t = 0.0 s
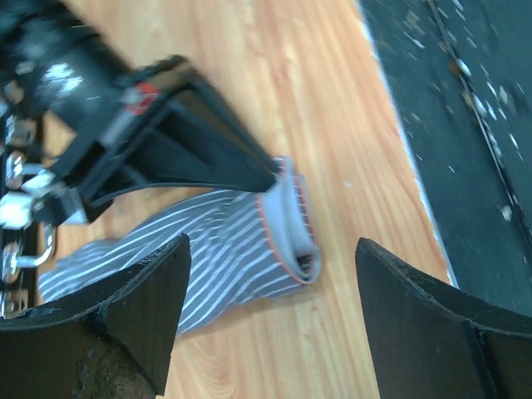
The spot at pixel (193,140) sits 213 millimetres from the camera.
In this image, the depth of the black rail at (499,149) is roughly 173 millimetres.
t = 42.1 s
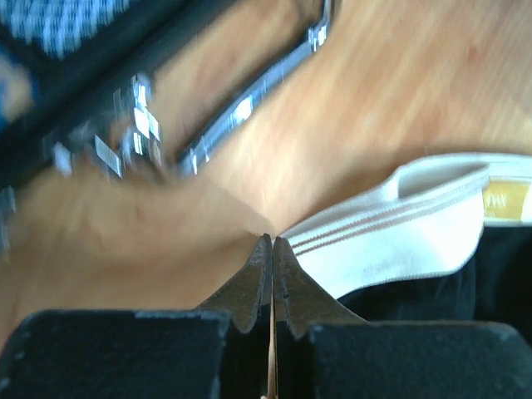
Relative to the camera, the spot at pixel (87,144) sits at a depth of 96 millimetres.
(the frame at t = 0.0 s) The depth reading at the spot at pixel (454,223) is 197 millimetres.
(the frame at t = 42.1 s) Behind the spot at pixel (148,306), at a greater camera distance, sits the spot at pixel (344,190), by 30 millimetres.
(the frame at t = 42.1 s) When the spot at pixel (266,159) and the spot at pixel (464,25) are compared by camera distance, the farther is the spot at pixel (464,25).
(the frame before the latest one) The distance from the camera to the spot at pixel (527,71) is 169 millimetres.
